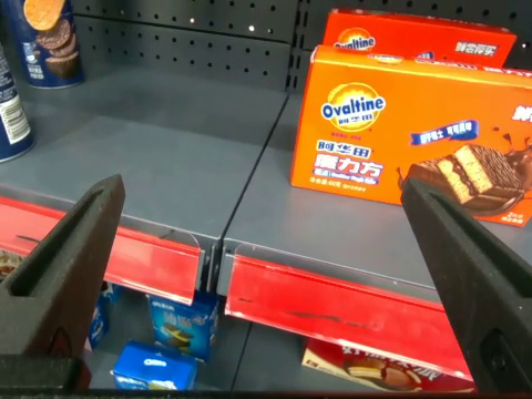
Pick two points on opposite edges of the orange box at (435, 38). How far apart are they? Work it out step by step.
Real span: about 16.9 cm
Opposite edges: (328, 27), (510, 46)
Span in pixels = sqrt((510 - 328)^2 + (46 - 27)^2) = 183 px
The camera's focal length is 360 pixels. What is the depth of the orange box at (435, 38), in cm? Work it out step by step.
Depth = focal length * real span / span in pixels = 360 * 16.9 / 183 = 33.2 cm
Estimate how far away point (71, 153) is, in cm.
31.6
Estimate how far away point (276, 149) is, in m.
0.337
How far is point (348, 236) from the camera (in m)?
0.249
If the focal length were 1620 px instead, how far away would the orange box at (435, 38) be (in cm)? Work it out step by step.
Depth = focal length * real span / span in pixels = 1620 * 16.9 / 183 = 149.6 cm
